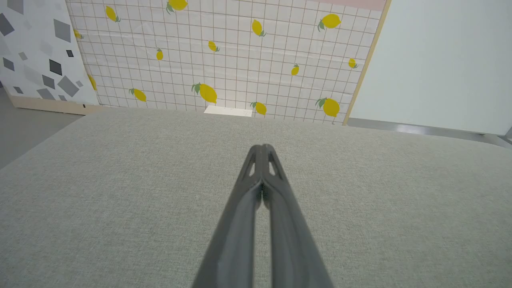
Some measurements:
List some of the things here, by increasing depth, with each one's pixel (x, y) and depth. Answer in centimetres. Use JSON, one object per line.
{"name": "lemon print panel", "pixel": [331, 21], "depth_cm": 73.4}
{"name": "lemon print panel", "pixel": [111, 13], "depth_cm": 75.3}
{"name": "lemon print panel", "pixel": [257, 27], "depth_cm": 76.0}
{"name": "lemon print panel", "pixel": [207, 93], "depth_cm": 91.9}
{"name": "lemon print panel", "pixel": [331, 108], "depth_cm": 92.3}
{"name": "white board", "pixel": [211, 109], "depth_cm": 92.5}
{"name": "lemon print panel", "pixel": [139, 95], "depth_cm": 94.4}
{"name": "lemon print panel", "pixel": [260, 108], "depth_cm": 94.8}

